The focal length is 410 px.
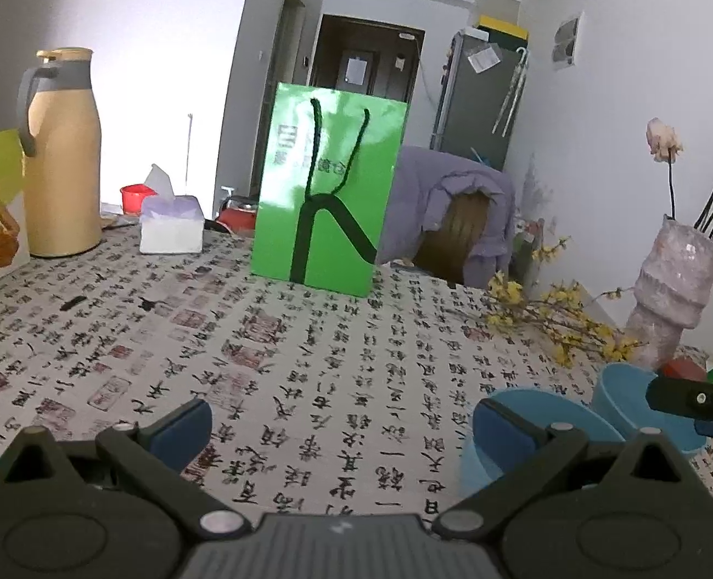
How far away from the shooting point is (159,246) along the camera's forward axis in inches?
23.52

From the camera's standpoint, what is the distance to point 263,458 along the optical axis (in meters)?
0.301

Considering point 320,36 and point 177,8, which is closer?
point 177,8

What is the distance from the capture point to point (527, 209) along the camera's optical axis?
2.344m

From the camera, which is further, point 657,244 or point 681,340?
point 681,340

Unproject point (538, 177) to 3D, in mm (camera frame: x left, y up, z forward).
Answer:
(-1102, 682, 2255)

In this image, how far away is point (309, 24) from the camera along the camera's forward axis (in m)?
3.974

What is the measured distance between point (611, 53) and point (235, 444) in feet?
6.897

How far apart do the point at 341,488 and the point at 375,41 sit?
16.910 ft

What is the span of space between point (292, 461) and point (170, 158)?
303.0 centimetres

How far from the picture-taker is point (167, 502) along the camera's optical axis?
5.9cm

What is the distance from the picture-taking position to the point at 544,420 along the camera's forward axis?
322mm

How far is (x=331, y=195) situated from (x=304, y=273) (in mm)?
122

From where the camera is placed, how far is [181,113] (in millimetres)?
2623

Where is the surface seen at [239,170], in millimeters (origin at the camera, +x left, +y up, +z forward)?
(977, 999, 3247)

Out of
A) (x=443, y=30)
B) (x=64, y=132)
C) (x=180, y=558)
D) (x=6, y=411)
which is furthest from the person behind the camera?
(x=443, y=30)

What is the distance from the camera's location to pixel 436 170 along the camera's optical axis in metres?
1.235

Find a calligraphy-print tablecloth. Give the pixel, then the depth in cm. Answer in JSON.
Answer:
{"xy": [325, 352], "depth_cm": 45.7}
